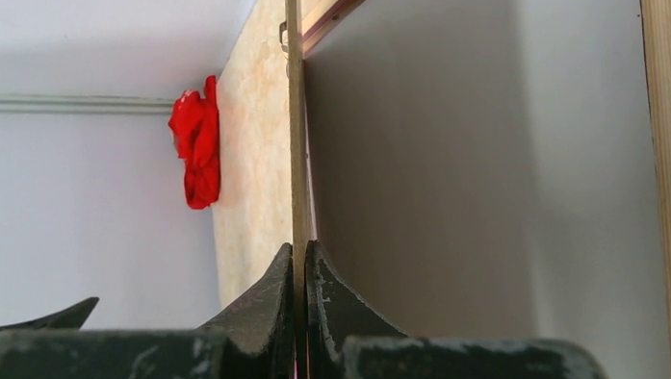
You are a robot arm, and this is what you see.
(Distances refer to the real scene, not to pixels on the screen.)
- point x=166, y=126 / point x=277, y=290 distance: 0.969m
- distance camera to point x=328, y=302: 0.090m
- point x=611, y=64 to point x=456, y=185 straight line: 0.098m
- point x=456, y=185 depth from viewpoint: 0.242m
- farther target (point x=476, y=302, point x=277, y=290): point x=476, y=302
